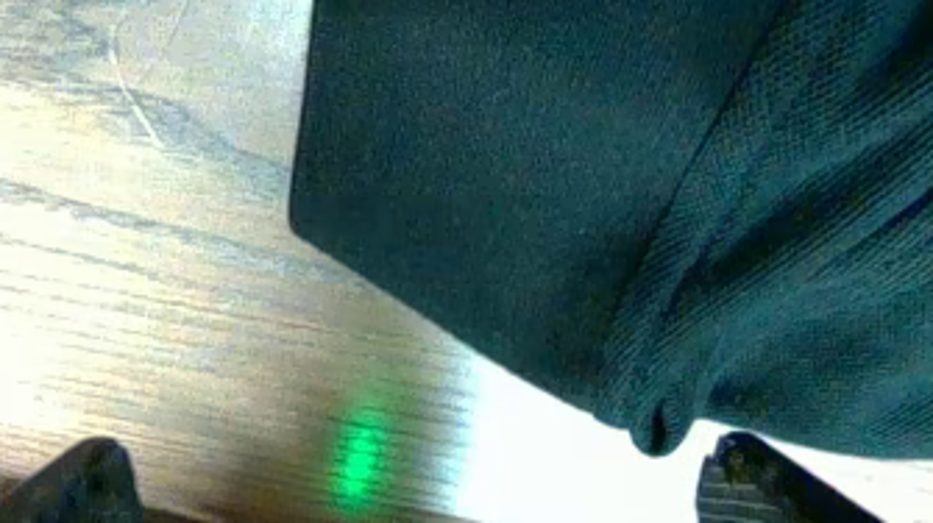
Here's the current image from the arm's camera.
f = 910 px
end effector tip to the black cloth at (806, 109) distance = 6.8 centimetres.
